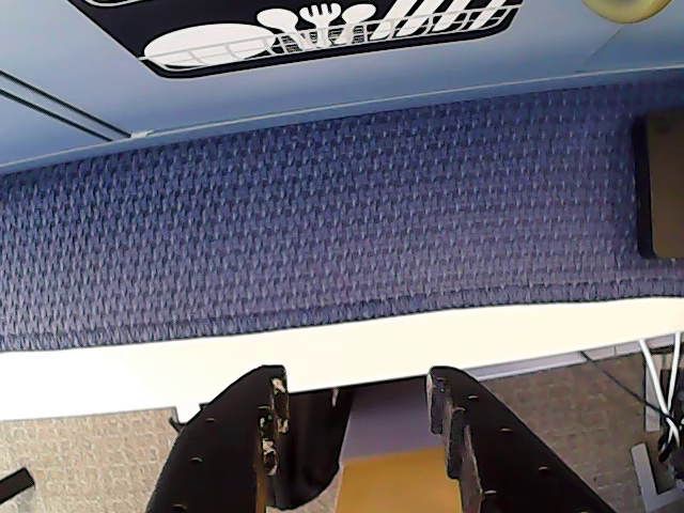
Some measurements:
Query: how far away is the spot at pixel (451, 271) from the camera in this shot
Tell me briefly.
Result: Approximately 36.0 centimetres.
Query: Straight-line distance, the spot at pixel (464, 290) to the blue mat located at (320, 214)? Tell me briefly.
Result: Approximately 8.4 centimetres.
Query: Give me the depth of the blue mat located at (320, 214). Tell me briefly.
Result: Estimated at 35.8 centimetres.
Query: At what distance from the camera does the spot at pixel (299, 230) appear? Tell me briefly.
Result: That's 35.9 centimetres.
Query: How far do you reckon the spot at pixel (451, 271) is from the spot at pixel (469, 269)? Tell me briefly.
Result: I'd say 0.9 centimetres.
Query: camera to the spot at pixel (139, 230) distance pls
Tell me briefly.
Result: Maybe 36.2 centimetres.
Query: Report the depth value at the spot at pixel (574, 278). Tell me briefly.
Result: Looks like 36.0 centimetres.
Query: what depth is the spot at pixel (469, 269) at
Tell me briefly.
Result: Roughly 36.0 centimetres from the viewpoint.
